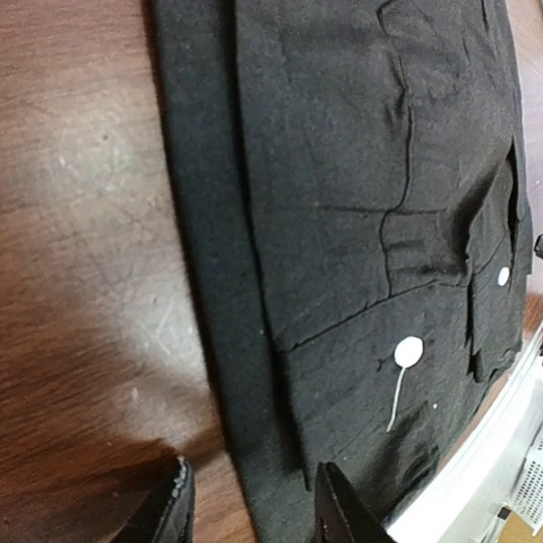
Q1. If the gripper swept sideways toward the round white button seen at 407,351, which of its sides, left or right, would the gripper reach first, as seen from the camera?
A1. Left

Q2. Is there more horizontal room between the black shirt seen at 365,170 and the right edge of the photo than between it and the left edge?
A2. No

